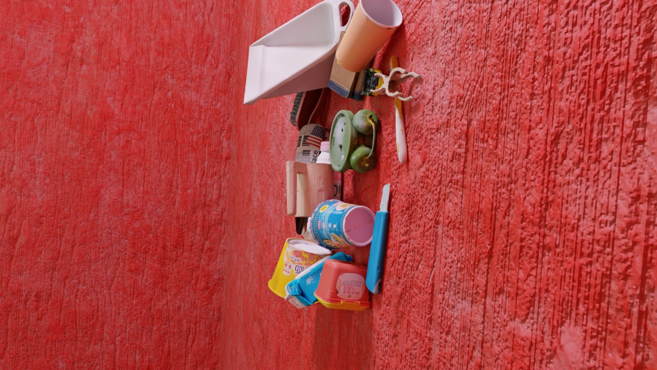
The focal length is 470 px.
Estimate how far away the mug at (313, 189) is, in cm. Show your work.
Endpoints: (305, 163), (305, 217)
Actual size ≈ 10.7 cm
Size in pixels = 217 − 163 = 54 px
Depth = focal length × actual size ÷ size in pixels = 470 × 10.7 ÷ 54 = 93.1 cm
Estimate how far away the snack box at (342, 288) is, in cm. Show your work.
Endpoints: (314, 292), (370, 292)
Actual size ≈ 10.1 cm
Size in pixels = 370 − 314 = 56 px
Depth = focal length × actual size ÷ size in pixels = 470 × 10.1 ÷ 56 = 84.8 cm
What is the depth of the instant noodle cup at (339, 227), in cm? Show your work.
Endpoints: (311, 224), (374, 224)
Actual size ≈ 11.5 cm
Size in pixels = 374 − 311 = 63 px
Depth = focal length × actual size ÷ size in pixels = 470 × 11.5 ÷ 63 = 85.8 cm
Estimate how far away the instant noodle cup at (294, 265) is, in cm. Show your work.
Endpoints: (269, 288), (317, 244)
Actual size ≈ 14.5 cm
Size in pixels = √((317 − 269)² + (288 − 244)²) = 65 px
Depth = focal length × actual size ÷ size in pixels = 470 × 14.5 ÷ 65 = 104.8 cm
